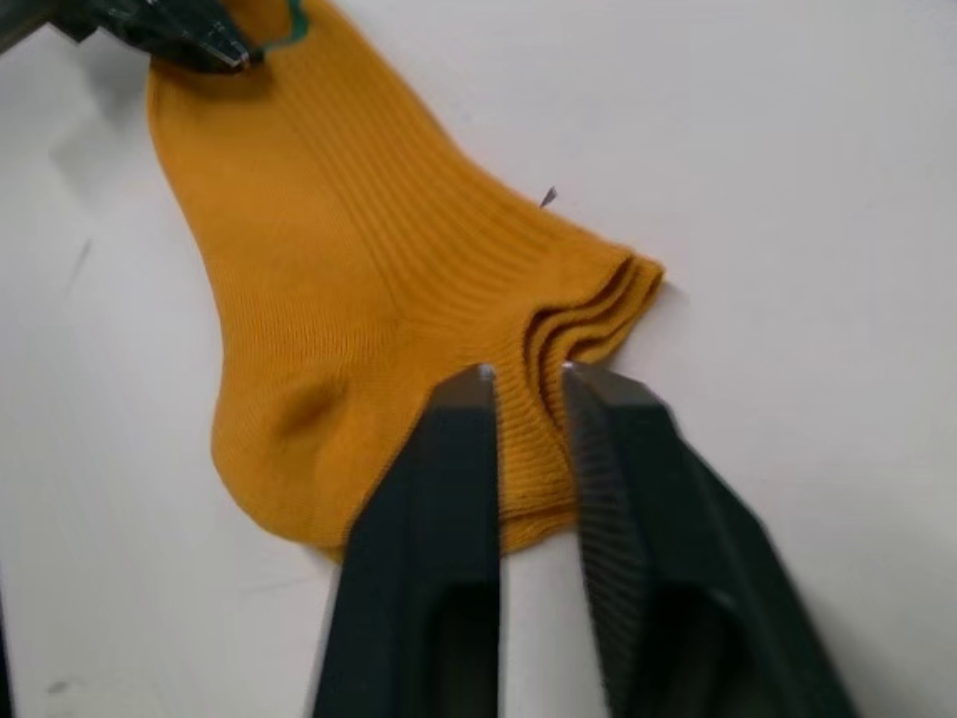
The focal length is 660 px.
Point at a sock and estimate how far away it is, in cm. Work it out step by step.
Pixel: (373, 264)
Endpoints: (219, 472), (469, 160)
Size in pixels = √((469 - 219)² + (472 - 160)²) = 400 px
True size ≈ 9.8 cm
Distance from the camera = focal length · true size / size in pixels = 660 · 9.8 / 400 = 16.2 cm
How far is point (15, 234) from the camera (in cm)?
21.8
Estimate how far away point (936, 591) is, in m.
0.101
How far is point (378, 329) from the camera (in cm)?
15.2
